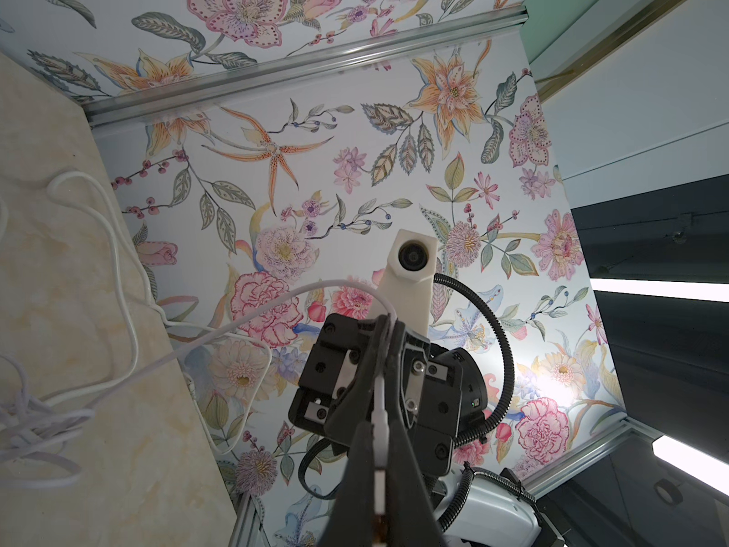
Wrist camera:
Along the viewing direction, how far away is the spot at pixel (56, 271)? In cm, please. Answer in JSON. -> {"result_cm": 36.6}
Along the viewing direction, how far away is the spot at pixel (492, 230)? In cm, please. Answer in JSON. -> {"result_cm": 74.2}
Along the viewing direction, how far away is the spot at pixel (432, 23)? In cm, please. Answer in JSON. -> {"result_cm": 67.6}
